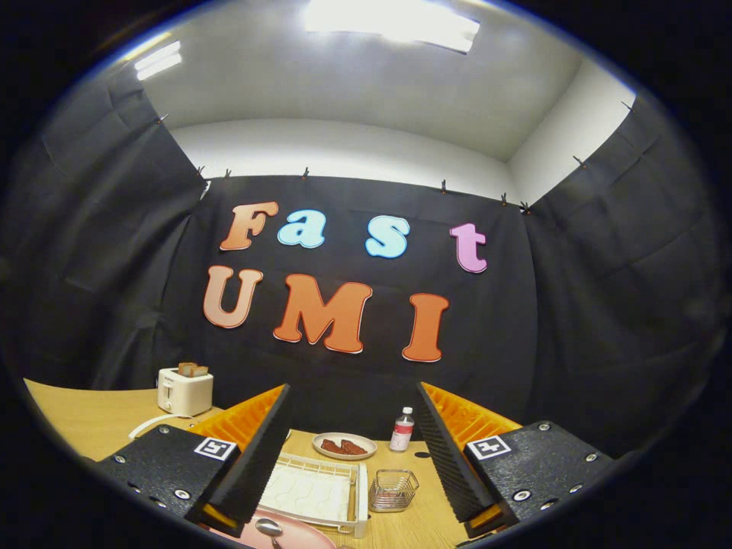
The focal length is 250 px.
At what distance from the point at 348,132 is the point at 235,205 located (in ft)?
5.175

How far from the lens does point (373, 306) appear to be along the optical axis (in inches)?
35.42

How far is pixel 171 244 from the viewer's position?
0.946m

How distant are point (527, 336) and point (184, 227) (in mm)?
1717

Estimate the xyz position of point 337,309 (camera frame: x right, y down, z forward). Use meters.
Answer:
(-0.103, 0.143, 0.889)

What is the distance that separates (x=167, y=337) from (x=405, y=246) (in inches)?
45.08

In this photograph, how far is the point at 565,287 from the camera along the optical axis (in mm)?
838

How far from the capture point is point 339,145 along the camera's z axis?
6.353 ft

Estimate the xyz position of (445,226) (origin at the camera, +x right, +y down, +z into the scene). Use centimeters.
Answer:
(37.5, -26.3, 111.8)

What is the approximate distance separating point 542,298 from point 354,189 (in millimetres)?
1114

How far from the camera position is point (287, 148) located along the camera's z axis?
1.846m

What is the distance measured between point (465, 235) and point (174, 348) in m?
1.441

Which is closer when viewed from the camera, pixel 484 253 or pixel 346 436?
pixel 346 436

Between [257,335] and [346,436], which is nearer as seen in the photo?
[346,436]

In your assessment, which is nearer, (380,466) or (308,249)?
(380,466)

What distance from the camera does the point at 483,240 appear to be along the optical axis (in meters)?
1.078

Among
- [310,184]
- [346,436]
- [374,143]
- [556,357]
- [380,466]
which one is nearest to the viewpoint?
[380,466]

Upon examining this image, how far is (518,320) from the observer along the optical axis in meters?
0.881

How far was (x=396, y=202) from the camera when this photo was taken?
1.199 m

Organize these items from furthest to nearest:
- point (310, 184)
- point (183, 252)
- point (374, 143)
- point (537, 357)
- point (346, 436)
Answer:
point (374, 143), point (310, 184), point (183, 252), point (537, 357), point (346, 436)

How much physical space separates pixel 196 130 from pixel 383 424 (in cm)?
364.0

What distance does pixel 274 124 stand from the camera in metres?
2.054

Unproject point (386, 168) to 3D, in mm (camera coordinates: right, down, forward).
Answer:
(169, -981, 1840)
